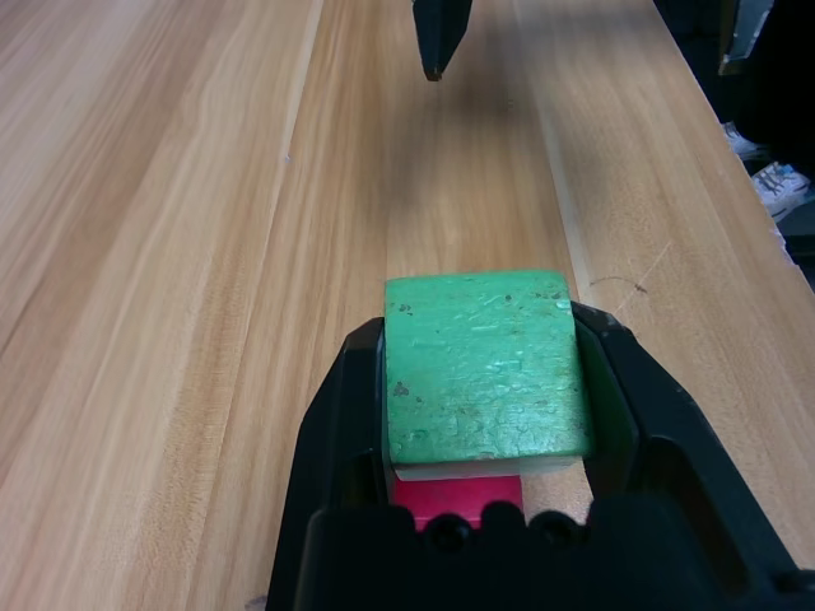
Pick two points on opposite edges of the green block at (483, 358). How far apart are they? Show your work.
True span ≈ 4.2 cm
Edges: (478, 273), (490, 458)
Span in pixels = sqrt((490 - 478)^2 + (458 - 273)^2) = 185 px
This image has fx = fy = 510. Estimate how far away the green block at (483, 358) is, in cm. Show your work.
Distance from the camera = focal length * true span / span in pixels = 510 * 4.2 / 185 = 11.6 cm
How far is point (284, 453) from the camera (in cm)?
18.5
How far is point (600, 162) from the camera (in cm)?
24.8
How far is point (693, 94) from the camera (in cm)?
27.0
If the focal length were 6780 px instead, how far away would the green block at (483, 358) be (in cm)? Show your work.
Distance from the camera = focal length * true span / span in pixels = 6780 * 4.2 / 185 = 153.9 cm
